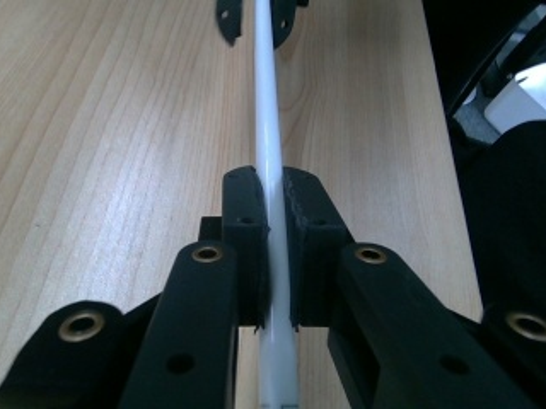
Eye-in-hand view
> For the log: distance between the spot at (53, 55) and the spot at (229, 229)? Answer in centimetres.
19.7 centimetres
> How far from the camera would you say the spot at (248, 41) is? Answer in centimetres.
24.2 centimetres
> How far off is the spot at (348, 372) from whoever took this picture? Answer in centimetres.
7.4 centimetres
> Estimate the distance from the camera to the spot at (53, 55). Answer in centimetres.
20.8 centimetres
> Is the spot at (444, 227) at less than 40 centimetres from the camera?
yes
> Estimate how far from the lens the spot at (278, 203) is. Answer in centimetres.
10.4 centimetres
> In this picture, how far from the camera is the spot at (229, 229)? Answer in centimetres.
8.2 centimetres
